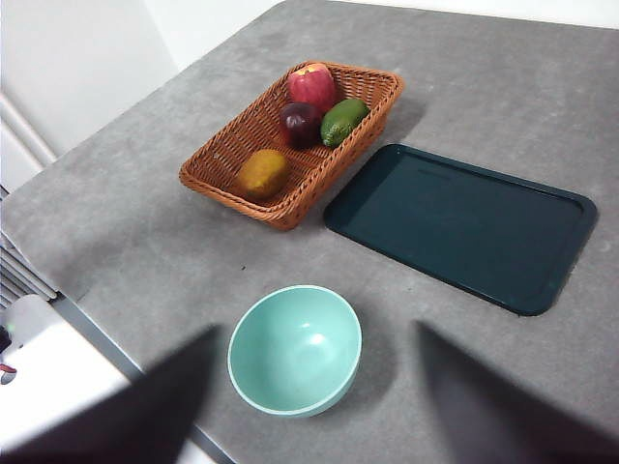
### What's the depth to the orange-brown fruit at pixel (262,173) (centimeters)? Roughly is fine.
About 53 centimeters from the camera.

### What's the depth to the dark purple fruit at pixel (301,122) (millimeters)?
Maybe 578 millimeters.

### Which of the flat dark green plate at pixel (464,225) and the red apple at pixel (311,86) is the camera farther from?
The red apple is the farther one.

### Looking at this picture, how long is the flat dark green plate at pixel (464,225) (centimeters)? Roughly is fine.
Maybe 27 centimeters.

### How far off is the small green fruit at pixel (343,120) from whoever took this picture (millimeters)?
It's about 565 millimeters away.

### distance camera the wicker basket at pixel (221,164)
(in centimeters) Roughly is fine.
Estimated at 60 centimeters.

